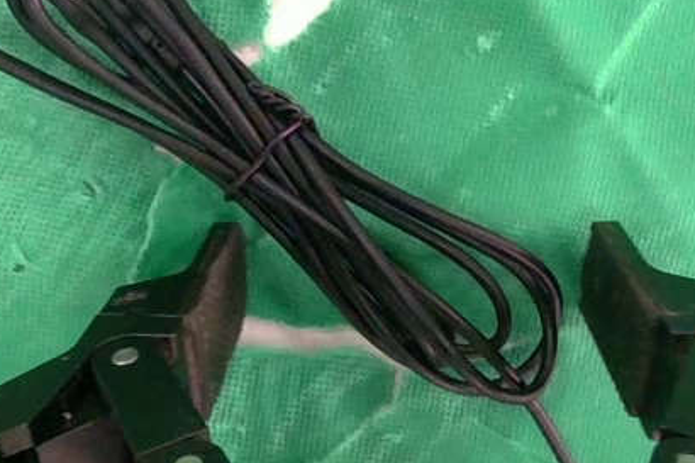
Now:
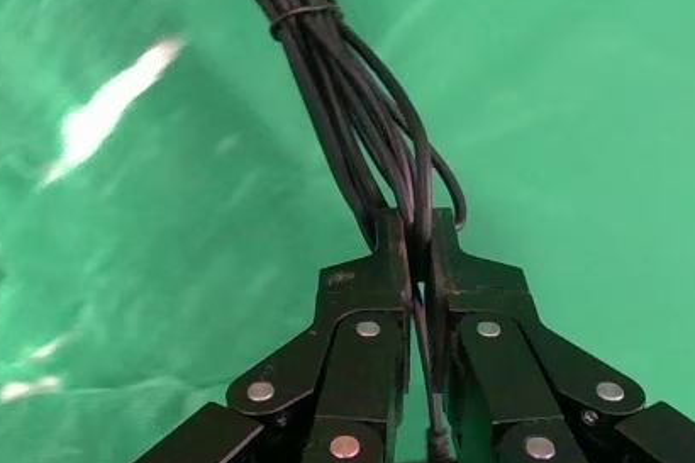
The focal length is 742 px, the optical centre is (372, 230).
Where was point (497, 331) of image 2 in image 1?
on the gripper
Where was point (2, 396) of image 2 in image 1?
hidden
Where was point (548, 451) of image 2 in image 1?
on the gripper
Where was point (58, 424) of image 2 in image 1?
[220, 389]
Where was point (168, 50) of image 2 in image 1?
out of view
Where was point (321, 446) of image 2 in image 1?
on the gripper
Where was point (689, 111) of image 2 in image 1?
out of view
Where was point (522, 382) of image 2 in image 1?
on the gripper
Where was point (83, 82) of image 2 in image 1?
out of view
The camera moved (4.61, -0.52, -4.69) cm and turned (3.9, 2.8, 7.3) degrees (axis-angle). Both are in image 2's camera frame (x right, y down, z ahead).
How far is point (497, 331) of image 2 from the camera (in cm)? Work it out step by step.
In image 1: it moves with the camera, so can't triangulate
Depth by eye ≈ 11.5 cm
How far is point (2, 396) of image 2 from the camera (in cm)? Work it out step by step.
In image 1: hidden, so can't triangulate
Depth by eye ≈ 17.8 cm
